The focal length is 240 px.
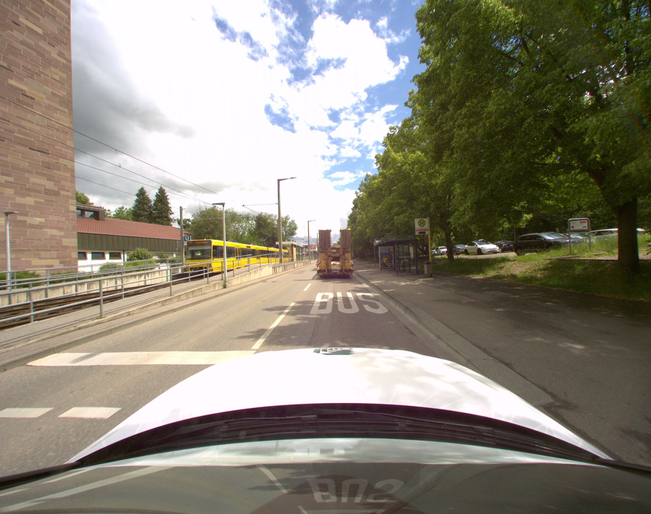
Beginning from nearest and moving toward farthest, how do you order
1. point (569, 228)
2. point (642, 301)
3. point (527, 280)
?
point (642, 301) → point (527, 280) → point (569, 228)

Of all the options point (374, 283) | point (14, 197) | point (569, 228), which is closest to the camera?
point (374, 283)

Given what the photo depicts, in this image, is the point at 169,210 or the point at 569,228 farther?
the point at 169,210

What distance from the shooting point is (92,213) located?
3090 cm

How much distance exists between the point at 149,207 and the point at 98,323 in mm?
55727

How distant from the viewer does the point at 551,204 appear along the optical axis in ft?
31.3

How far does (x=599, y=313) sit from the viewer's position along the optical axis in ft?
16.2

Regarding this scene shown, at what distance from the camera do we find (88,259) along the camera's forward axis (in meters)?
24.1

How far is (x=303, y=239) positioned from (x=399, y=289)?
37.0m

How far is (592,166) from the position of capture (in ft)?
17.8

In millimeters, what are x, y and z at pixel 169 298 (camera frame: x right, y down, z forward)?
(-5129, 1357, 7766)

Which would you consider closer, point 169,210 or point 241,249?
point 241,249

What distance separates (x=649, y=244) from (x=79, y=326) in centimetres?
1527

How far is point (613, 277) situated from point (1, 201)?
32751 mm

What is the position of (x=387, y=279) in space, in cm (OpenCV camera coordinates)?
(324, 133, 1385)

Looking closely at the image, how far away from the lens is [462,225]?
741 cm

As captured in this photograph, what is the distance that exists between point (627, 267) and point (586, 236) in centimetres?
816

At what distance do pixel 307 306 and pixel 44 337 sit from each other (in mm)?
5466

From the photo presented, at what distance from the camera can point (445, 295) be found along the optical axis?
778 cm

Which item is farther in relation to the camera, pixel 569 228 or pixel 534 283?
pixel 569 228

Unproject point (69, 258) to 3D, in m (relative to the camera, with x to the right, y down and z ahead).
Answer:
(-21.26, 0.21, 19.90)

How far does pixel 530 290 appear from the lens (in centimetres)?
786

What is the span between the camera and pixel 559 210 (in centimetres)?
1036
